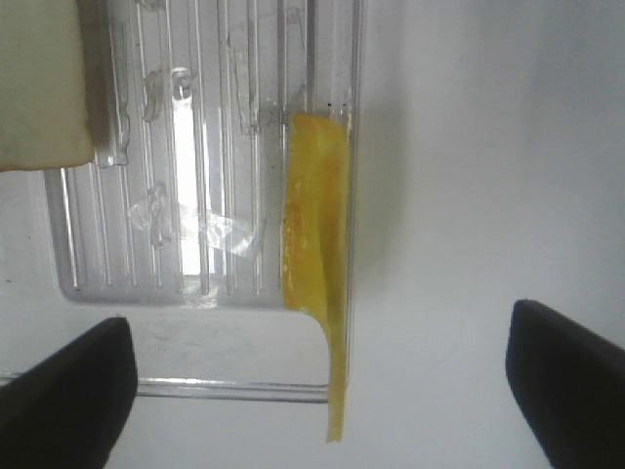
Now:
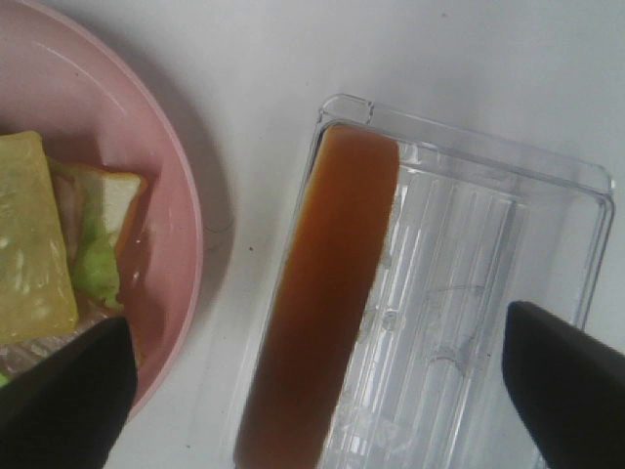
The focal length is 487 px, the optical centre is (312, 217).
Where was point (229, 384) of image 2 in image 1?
[30, 206]
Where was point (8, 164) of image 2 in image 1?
out of view
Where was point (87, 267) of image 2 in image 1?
out of view
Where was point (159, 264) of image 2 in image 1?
out of view
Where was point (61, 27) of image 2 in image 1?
out of view
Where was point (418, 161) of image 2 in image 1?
out of view
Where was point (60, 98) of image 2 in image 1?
out of view
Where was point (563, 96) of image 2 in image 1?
out of view
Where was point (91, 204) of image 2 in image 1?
out of view
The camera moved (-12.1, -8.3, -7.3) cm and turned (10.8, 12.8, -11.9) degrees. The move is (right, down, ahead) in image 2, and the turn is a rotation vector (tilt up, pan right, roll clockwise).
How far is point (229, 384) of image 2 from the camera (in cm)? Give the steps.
In image 1: (30, 206)
Lens distortion: small
With the camera's turn undone = (30, 206) rotated by (-10.8, -12.8, 11.9) degrees = (-140, 223)
Parallax in x = -140 - 229 = -369 px
Pixels from centre = -140 - 312 = -452 px
Depth = (focal length * move right - pixels from centre * move ahead) / parallax = (487 * (-12.1) - (-452) * (-7.3)) / (-369) = (-5892.7 - 3299.6) / (-369) = -9192.3 / (-369) = 24.9 cm
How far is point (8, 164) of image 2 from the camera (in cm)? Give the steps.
In image 1: out of view, so can't triangulate
Depth by eye ~ 19.0 cm
